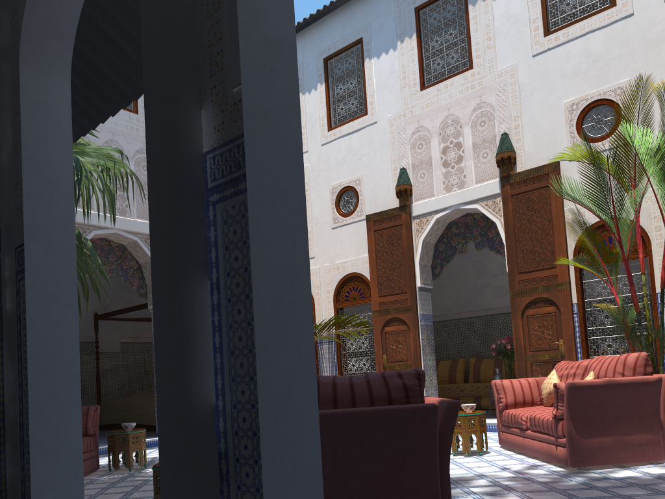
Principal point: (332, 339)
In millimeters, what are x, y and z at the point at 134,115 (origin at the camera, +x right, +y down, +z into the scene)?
(-2239, -2529, 6441)

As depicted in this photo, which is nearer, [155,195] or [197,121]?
[155,195]

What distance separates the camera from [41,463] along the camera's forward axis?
5.25 feet

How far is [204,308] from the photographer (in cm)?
127

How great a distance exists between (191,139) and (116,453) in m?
3.83

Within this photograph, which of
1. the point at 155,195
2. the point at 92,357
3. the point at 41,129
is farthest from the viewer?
the point at 92,357

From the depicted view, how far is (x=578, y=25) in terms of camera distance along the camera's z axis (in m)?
5.23

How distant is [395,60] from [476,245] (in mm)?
2397

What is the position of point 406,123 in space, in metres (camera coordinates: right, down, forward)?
(0.84, -2.45, 6.46)

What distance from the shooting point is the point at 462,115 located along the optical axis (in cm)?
601

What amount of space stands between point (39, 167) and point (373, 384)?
127 cm

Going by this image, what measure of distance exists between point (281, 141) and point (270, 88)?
0.10m

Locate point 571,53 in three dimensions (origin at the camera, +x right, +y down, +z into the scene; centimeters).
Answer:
(222, -265, 528)

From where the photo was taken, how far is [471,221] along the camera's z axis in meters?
6.22

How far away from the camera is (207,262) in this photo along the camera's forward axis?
1293 mm

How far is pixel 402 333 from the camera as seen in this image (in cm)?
640

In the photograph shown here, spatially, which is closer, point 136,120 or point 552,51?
point 552,51

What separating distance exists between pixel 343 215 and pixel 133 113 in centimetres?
268

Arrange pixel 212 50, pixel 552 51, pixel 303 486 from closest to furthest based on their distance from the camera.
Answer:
pixel 303 486
pixel 212 50
pixel 552 51

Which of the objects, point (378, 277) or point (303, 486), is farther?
point (378, 277)

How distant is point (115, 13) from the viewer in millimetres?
2455

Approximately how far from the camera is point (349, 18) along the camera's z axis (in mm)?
7034

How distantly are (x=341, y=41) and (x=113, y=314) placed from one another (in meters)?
4.78
